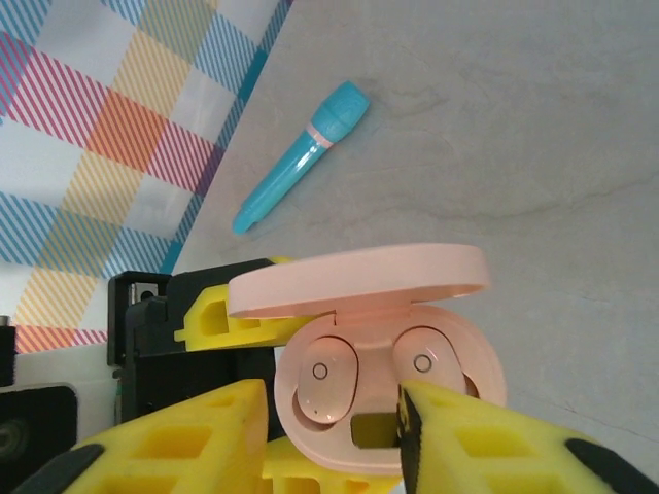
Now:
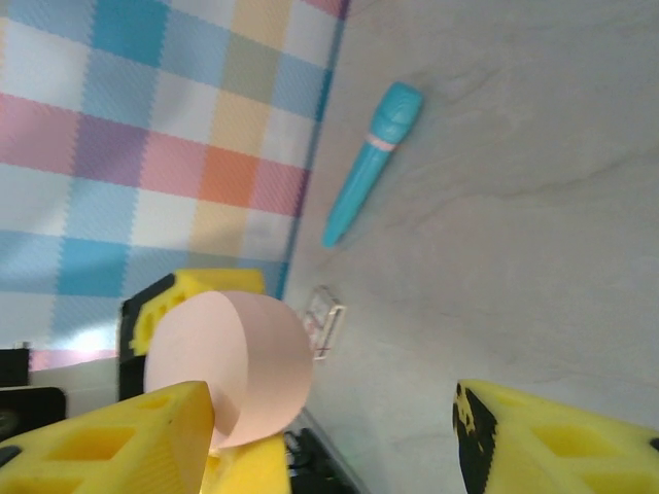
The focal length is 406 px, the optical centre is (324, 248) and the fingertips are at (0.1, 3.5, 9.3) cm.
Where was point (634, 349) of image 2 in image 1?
[535, 370]
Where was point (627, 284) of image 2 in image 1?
[539, 313]
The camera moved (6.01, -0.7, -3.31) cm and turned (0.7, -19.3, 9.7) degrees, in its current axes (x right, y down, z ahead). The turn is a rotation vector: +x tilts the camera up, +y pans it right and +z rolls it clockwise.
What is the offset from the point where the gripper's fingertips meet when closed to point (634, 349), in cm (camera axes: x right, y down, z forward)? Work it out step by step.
In image 1: (535, 370)
Lens distortion: small
Corrected for the turn = (535, 370) rotated by (-0.7, 19.3, -9.7) degrees = (784, 351)
Shift in x = 784 - 634 = 150 px
Pixels from centre = 784 - 324 = 460 px
Depth = (focal length × move right - pixels from centre × move ahead) / shift = (406 × 6.01 - 460 × (-3.31)) / 150 = (2440.06 - (-1522.6)) / 150 = 3962.66 / 150 = 26.4 cm
Right of the camera ≈ 20.4 cm
Down from the camera ≈ 6.7 cm
Offset = (right, down, depth) - fingertips = (20.4, 6.7, 26.4) - (0.1, 3.5, 9.3) = (20.3, 3.2, 17.1) cm
If I closed now, would that point be between the fingertips? no
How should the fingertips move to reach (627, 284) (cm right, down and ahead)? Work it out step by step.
In image 1: (539, 313)
Lens distortion: small
Corrected for the turn = (539, 313) rotated by (-0.7, 19.3, -9.7) degrees = (775, 276)
Shift in x = 775 - 627 = 148 px
Pixels from centre = 775 - 324 = 451 px
Depth = (focal length × move right - pixels from centre × move ahead) / shift = (406 × 6.01 - 451 × (-3.31)) / 148 = (2440.06 - (-1492.81)) / 148 = 3932.87 / 148 = 26.6 cm
Right of the camera ≈ 20.1 cm
Down from the camera ≈ 2.4 cm
Offset = (right, down, depth) - fingertips = (20.1, 2.4, 26.6) - (0.1, 3.5, 9.3) = (20.0, -1.1, 17.3) cm
If I closed now, would that point be between the fingertips? no
